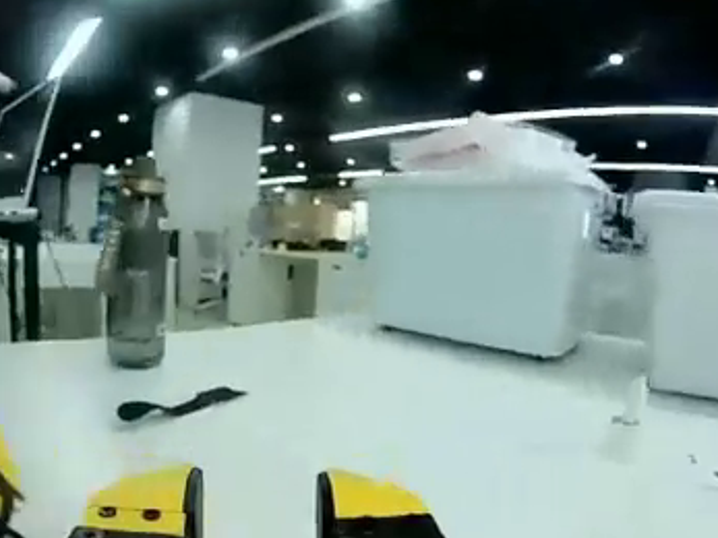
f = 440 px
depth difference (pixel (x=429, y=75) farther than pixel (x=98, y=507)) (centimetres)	441.4
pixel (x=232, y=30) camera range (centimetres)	357.3
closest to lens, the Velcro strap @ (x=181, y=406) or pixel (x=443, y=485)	pixel (x=443, y=485)
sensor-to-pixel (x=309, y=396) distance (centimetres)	43.6
